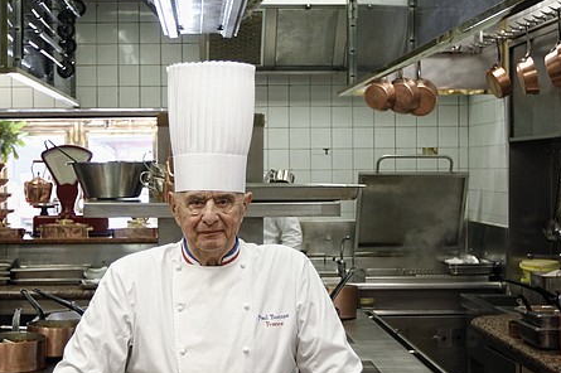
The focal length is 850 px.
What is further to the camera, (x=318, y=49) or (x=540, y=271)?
(x=318, y=49)

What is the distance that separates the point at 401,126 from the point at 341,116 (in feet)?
1.66

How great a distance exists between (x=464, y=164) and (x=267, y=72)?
1.86m

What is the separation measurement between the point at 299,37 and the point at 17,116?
241 cm

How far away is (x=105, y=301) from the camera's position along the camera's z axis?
2.24m

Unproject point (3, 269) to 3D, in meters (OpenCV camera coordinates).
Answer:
(-2.09, 0.62, 6.27)

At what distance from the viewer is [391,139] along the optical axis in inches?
280

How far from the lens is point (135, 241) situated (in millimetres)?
6533

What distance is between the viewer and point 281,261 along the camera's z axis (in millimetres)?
2364

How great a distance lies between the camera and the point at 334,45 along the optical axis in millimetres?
6666

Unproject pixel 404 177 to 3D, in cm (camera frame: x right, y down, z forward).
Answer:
(100, -8, 695)

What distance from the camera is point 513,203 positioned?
622cm

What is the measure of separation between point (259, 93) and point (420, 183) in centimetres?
152

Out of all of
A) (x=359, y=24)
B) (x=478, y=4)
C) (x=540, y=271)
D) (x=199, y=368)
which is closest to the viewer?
(x=199, y=368)

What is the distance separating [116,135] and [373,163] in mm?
2209

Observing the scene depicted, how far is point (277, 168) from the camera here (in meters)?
7.02

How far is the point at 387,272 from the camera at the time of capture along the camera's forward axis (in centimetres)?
668

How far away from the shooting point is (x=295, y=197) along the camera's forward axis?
353cm

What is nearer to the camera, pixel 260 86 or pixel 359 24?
pixel 359 24

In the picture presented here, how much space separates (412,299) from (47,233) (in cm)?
283

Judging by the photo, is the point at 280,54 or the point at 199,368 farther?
the point at 280,54

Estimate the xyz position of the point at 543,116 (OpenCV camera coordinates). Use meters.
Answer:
(1.70, -0.45, 5.62)

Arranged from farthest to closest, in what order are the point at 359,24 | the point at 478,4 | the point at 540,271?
the point at 540,271, the point at 359,24, the point at 478,4
